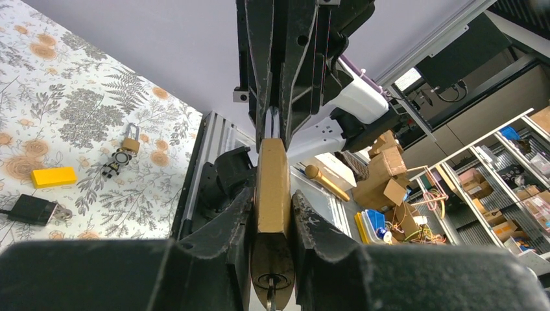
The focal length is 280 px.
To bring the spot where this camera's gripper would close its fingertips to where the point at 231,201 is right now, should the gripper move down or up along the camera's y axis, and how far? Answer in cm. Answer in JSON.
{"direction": "down", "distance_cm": 6.5}

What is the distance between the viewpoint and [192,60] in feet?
2.366

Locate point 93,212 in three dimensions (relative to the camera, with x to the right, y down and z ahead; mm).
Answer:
(-287, 84, 433)

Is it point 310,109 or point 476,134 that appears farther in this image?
point 476,134

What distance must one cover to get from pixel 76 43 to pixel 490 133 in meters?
4.536

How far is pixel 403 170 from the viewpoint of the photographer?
314.9 centimetres

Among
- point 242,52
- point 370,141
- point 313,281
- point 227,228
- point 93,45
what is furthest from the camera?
point 93,45

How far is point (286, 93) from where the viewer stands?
0.182m

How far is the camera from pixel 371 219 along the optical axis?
2.924m

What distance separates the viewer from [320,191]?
99.2 cm

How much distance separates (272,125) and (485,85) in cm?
535.8

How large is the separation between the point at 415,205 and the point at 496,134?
139.9 cm

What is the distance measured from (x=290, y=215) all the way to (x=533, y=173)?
4.217m

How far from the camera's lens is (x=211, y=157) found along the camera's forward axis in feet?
2.294

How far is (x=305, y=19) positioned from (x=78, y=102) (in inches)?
20.70

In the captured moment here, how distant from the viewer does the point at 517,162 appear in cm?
343.6

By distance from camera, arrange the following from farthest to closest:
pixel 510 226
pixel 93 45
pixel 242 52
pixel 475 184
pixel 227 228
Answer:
pixel 475 184 > pixel 510 226 > pixel 93 45 > pixel 242 52 > pixel 227 228

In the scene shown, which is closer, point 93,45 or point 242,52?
point 242,52

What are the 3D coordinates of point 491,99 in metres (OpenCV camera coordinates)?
(3.193, -0.877, 4.094)

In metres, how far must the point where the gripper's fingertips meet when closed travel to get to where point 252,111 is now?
0.104

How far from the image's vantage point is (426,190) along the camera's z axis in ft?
13.080

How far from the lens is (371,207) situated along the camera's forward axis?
344.3 cm

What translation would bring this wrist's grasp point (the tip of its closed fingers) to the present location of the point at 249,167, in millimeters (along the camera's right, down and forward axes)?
(-49, -2, 377)

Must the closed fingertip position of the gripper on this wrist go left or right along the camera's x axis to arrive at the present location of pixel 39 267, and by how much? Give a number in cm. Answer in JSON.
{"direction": "left", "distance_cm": 2.6}

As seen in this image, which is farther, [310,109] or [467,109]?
[467,109]

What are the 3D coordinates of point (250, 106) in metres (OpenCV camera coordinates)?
(-0.022, -0.044, 0.236)

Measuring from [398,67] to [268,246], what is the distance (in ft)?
2.577
